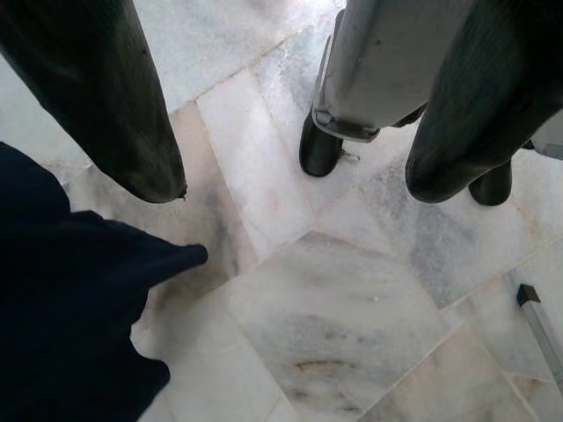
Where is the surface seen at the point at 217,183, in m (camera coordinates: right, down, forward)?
(-0.114, -0.057, 0.627)

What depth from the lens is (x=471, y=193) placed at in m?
0.610

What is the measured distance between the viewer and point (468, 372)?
0.618 meters

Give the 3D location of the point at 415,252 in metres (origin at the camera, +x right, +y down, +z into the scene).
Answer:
(0.231, 0.065, 0.616)

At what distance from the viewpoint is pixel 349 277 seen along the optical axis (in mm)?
622

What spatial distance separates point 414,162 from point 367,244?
0.542 metres

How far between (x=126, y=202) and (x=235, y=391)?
39.4 cm

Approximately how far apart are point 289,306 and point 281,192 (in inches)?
7.92

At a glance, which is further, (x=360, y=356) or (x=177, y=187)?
(x=360, y=356)

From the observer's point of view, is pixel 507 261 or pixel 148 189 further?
pixel 507 261

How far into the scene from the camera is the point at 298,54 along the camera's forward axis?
0.609 m

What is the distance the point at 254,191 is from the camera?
62.5 cm

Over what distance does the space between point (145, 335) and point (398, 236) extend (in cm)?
48.5

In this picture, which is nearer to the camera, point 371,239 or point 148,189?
point 148,189

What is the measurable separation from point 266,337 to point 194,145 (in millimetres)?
363

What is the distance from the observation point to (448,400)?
2.042 ft

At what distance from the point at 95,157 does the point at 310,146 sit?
0.529 metres

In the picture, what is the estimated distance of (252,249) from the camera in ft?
2.065

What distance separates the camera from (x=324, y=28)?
0.604 meters

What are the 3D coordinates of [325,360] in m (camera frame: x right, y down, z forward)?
(0.076, 0.258, 0.630)

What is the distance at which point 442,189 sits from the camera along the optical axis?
0.091 meters
